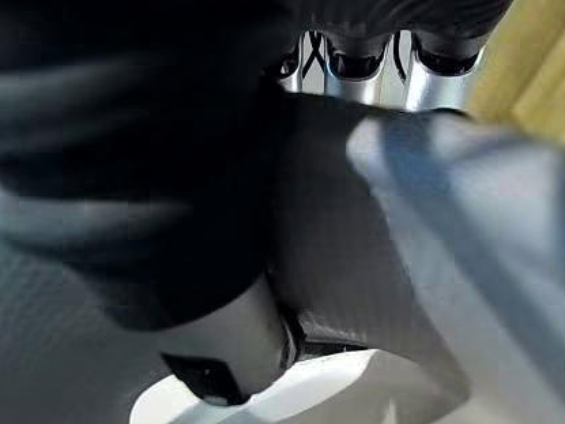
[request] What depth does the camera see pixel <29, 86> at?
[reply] roughly 4.4 cm
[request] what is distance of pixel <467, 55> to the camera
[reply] roughly 11.0 cm
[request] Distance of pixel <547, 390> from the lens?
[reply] roughly 6.2 cm
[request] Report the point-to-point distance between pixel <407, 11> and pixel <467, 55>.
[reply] roughly 5.4 cm
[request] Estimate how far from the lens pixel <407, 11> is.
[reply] roughly 6.7 cm
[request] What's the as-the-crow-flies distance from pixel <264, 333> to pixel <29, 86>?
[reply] roughly 5.2 cm
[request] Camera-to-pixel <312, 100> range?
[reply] roughly 7.2 cm
